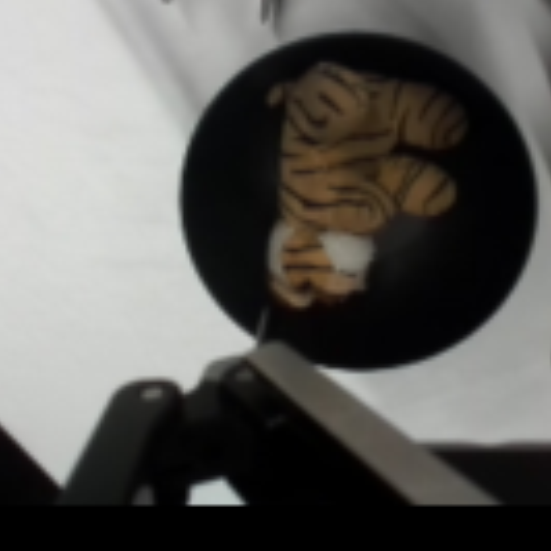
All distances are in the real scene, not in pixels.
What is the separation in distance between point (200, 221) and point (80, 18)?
0.134 m

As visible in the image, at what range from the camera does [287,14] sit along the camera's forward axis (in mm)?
258

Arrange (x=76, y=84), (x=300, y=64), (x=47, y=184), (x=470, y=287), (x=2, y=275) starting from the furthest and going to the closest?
1. (x=2, y=275)
2. (x=47, y=184)
3. (x=76, y=84)
4. (x=470, y=287)
5. (x=300, y=64)

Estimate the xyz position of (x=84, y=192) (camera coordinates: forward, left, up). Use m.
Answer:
(0.331, 0.120, 0.053)

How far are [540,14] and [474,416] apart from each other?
0.261 meters

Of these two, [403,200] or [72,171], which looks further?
[72,171]

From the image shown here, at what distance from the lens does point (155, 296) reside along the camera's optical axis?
35.8 cm

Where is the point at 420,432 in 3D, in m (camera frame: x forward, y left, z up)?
(0.368, -0.108, -0.117)

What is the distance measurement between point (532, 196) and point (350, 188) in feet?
0.304

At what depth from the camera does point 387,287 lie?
0.986ft

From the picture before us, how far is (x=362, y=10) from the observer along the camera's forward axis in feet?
0.819

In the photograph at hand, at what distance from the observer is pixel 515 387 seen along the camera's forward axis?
1.096 ft

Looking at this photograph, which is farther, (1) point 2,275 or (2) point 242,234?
(1) point 2,275

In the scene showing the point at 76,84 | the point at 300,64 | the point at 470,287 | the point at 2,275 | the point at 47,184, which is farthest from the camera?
the point at 2,275

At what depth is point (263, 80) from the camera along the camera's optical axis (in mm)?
227

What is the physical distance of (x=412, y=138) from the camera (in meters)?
0.252

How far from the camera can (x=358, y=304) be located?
30.1 cm

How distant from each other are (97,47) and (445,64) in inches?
7.68

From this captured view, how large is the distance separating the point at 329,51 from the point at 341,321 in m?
0.151

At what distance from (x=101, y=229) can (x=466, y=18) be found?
25.4cm

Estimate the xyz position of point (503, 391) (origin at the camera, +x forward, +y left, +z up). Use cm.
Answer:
(33.8, -15.8, -8.1)

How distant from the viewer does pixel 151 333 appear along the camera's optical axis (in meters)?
0.374
